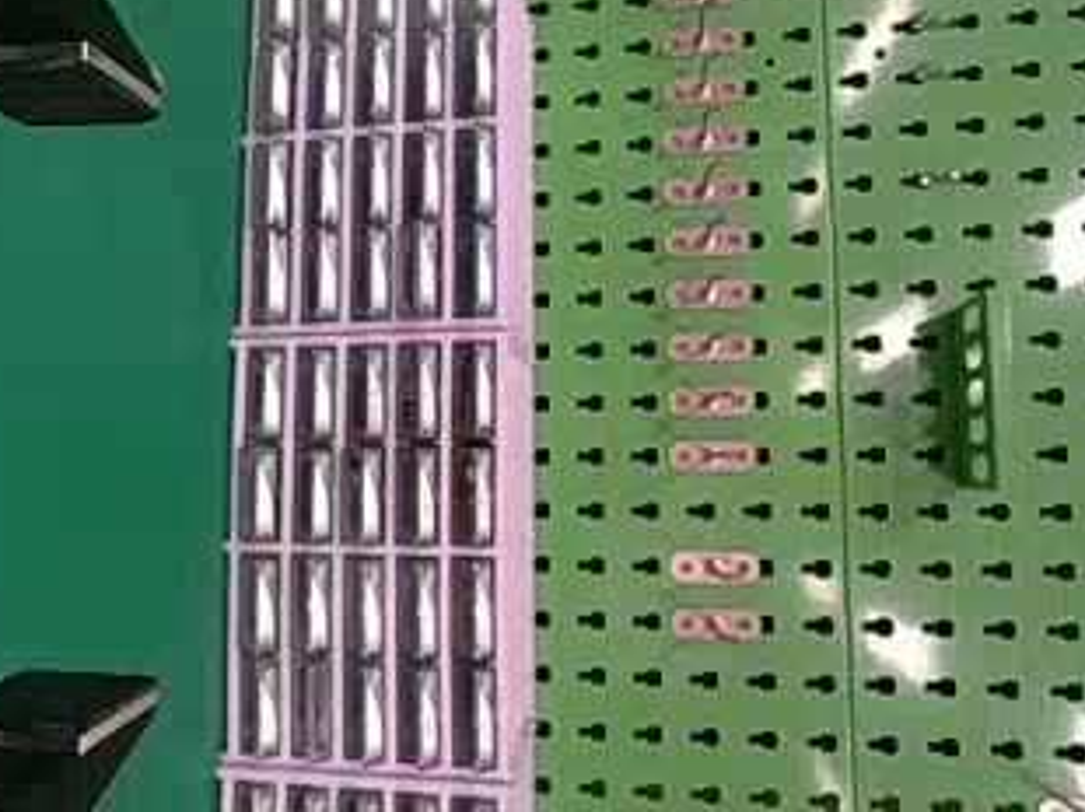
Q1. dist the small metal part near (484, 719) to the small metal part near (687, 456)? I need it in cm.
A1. Approximately 28.9 cm.

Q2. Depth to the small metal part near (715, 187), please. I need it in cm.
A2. Approximately 70.8 cm.

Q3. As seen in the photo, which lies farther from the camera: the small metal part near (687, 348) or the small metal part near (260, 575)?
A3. The small metal part near (687, 348).

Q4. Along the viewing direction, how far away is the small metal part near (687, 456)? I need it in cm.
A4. Approximately 68.7 cm.

